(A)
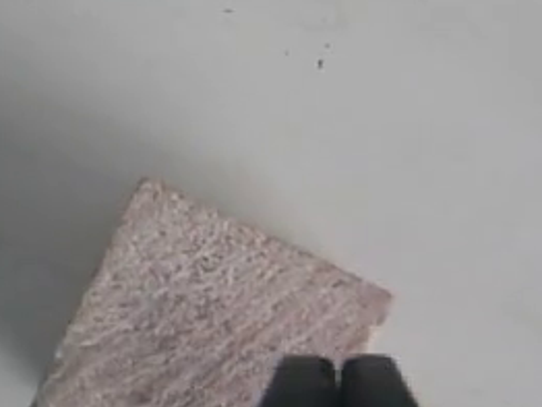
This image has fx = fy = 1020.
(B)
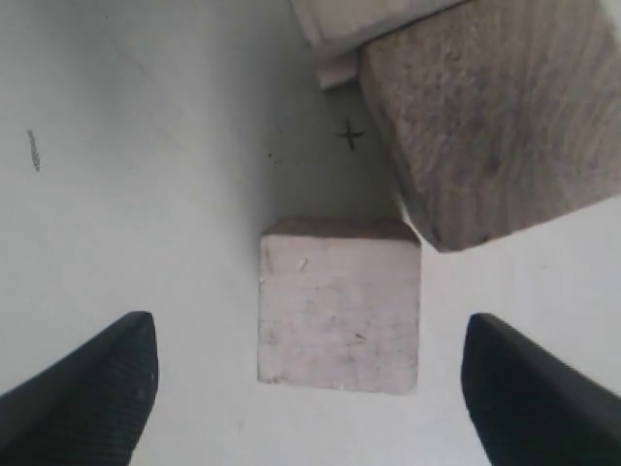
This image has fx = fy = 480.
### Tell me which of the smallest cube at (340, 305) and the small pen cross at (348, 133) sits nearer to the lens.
smallest cube

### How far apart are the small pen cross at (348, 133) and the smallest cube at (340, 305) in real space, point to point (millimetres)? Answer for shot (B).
60

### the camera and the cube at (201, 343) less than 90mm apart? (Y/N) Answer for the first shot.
N.

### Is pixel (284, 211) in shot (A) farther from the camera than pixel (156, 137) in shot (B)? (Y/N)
Y.

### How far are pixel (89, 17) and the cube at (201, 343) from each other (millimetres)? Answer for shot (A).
96

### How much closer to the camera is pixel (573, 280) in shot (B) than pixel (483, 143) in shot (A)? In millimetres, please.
80

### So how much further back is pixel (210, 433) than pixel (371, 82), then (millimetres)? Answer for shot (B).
60

